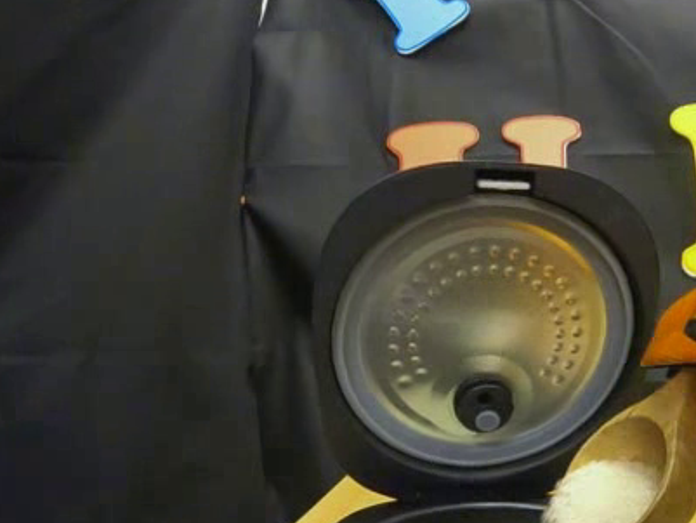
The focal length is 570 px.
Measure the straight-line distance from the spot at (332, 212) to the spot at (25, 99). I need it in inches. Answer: My estimate is 21.7 in.
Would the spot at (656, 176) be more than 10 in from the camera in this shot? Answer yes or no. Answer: Yes
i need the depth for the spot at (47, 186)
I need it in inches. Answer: Somewhere near 30.1 in.
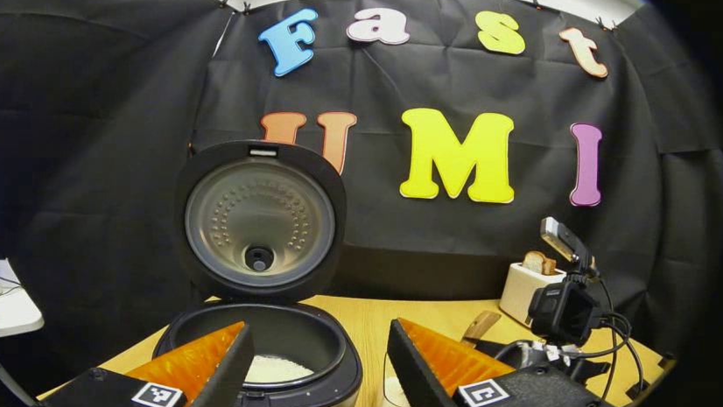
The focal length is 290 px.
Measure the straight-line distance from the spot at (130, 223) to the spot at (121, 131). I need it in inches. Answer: My estimate is 13.3 in.
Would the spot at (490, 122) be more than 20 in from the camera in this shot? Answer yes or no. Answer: Yes
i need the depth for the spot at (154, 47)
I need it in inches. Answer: Somewhere near 24.0 in.
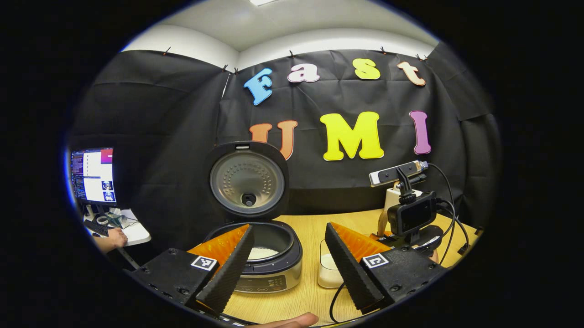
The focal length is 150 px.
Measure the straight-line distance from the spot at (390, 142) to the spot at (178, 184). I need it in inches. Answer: My estimate is 48.6 in.
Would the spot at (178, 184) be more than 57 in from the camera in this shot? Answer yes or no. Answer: No
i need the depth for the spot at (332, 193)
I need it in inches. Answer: Somewhere near 28.7 in.
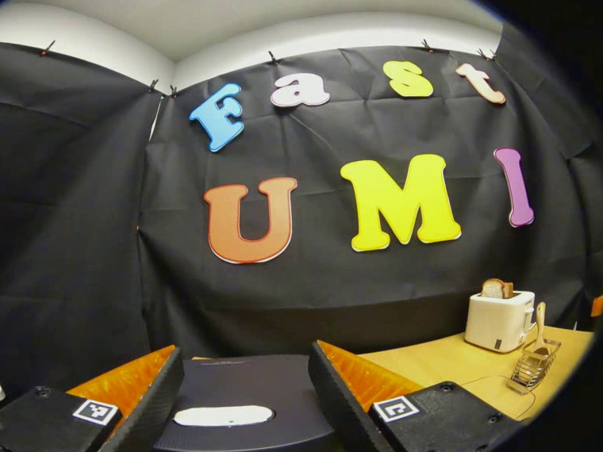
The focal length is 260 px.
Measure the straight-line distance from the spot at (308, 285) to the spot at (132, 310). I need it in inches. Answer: My estimate is 23.3 in.
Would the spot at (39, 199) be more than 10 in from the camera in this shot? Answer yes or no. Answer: Yes
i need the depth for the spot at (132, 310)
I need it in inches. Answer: Somewhere near 25.8 in.
